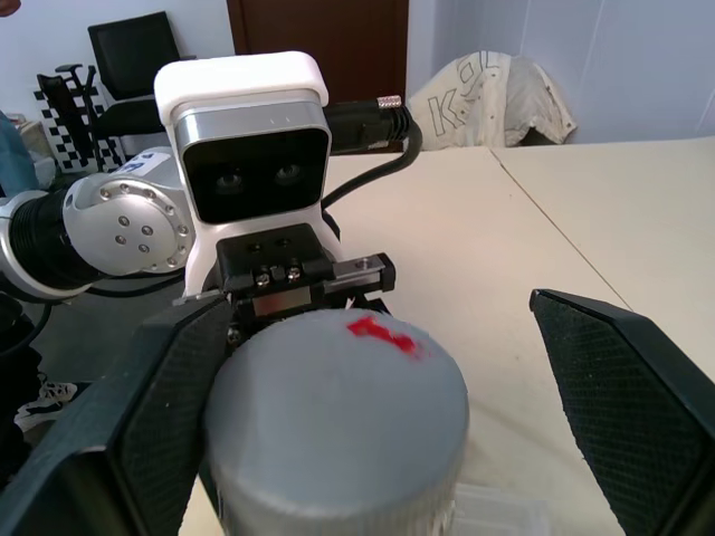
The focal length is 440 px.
Question: Which object lies further away from the lens, the spot at <26, 227> or the spot at <365, 440>?
Answer: spot at <26, 227>

Question: Which object lies further away from the lens, the spot at <191, 427> or the spot at <565, 130>?
Answer: spot at <565, 130>

Question: Which object lies further away from the lens, the spot at <528, 123> or the spot at <259, 118>?
Answer: spot at <528, 123>

Question: Depth estimate for the spot at <362, 508>, please. Report lengths in inches.
Answer: 2.6

Question: Estimate how far the spot at <26, 227> lies from the spot at <365, 440> in the physical scene. Report lengths in inches.
Answer: 10.5

